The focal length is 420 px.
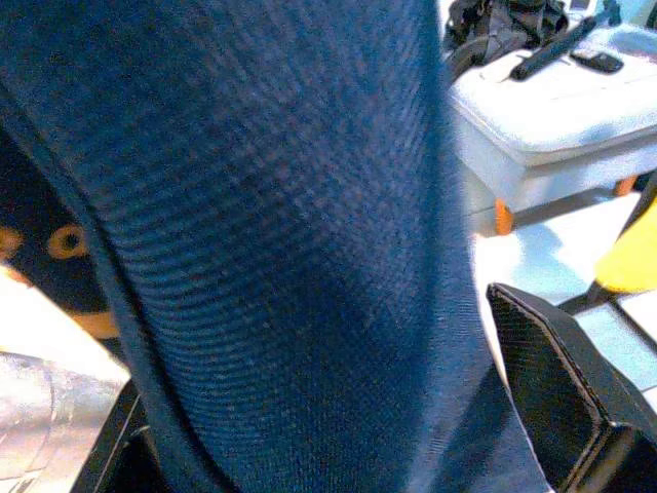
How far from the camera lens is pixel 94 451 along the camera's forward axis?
66mm

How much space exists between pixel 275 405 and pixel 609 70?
3.436ft

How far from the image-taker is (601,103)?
2.610 ft

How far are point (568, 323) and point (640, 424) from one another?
23 mm

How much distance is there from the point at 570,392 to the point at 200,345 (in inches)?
2.48

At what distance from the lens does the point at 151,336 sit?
0.204 ft

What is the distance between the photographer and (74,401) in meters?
0.32

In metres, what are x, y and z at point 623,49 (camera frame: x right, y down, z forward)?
(0.649, -0.415, 0.899)

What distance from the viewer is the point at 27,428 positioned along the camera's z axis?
0.28 m

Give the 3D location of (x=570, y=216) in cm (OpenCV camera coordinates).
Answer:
(62.4, -6.2, 105.1)

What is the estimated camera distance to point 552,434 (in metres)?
0.07

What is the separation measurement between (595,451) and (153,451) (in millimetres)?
71

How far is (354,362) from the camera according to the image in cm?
6.3

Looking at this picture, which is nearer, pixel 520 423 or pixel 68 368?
pixel 520 423

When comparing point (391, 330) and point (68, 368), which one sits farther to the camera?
point (68, 368)

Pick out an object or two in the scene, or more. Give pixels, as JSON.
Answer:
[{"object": "cloth", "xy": [267, 226]}]

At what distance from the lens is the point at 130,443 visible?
6.4cm

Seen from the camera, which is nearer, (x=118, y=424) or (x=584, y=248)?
(x=118, y=424)
